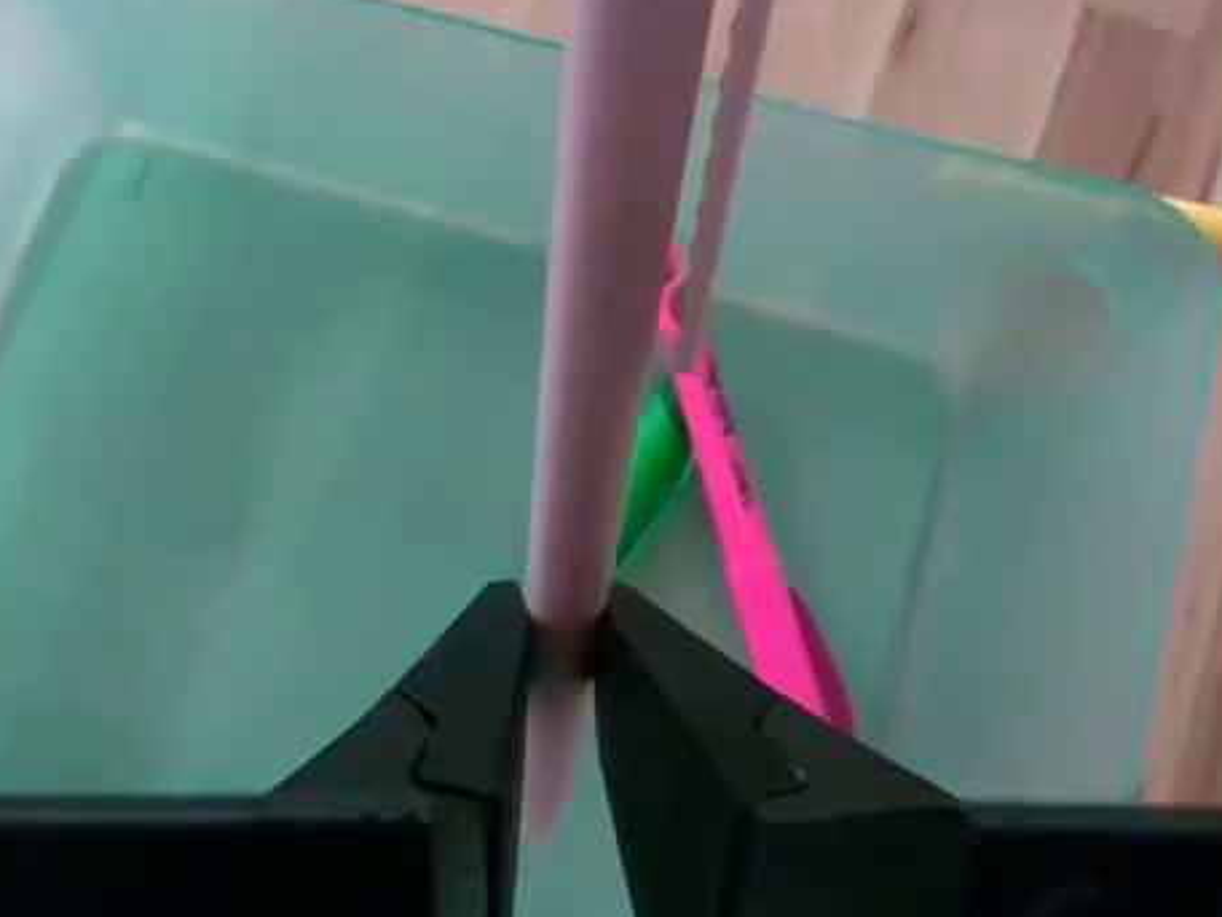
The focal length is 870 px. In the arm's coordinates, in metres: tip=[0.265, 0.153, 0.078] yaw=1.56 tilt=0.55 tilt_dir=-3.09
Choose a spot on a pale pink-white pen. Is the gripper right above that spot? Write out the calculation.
Pale pink-white pen: at (601, 282)
Going straight down, the gripper lands at: (573, 628)
Gap right in the image ≈ 0.001 m
Gap up in the image ≈ 0.028 m
Image right, in the arm's axes = (cos(yaw), sin(yaw)) = (cos(1.56), sin(1.56)) = (0.011, 1.000)
Image up, in the arm's axes = (-sin(yaw), cos(yaw)) = (-1.000, 0.011)
Move = gap right × image right + gap up × image up = 0.001 × (0.011, 1.000) + 0.028 × (-1.000, 0.011) = (-0.028, 0.001) m
Goal = tip + move = (0.265, 0.153) + (-0.028, 0.001) = (0.237, 0.154) m
Length of the move = √((-0.028)² + 0.001²) = 0.028 m
Lined up (within 0.02 m)? 0.028 ≥ 0.02, so no
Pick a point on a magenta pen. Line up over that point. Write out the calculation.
Magenta pen: at (757, 561)
Going straight down, the gripper lands at: (573, 628)
Gap right in the image ≈ 0.045 m
Gap up in the image ≈ 0.016 m
Image right, in the arm's axes = (cos(yaw), sin(yaw)) = (cos(1.56), sin(1.56)) = (0.011, 1.000)
Image up, in the arm's axes = (-sin(yaw), cos(yaw)) = (-1.000, 0.011)
Move = gap right × image right + gap up × image up = 0.045 × (0.011, 1.000) + 0.016 × (-1.000, 0.011) = (-0.016, 0.045) m
Goal = tip + move = (0.265, 0.153) + (-0.016, 0.045) = (0.249, 0.198) m
Length of the move = √((-0.016)² + 0.045²) = 0.048 m
Lined up to begin with (within 0.02 m)? 0.048 ≥ 0.02, so no
